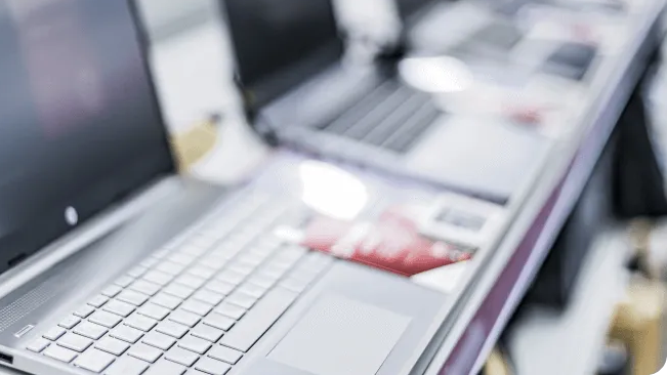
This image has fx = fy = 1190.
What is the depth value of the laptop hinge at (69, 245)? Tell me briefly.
Looks like 96.9cm.
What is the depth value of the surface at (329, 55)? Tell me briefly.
Looks like 141.1cm.
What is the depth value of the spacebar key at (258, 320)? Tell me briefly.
Looks like 87.2cm.
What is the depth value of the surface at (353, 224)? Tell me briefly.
Looks like 102.4cm.
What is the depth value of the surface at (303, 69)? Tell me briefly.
Looks like 133.7cm.
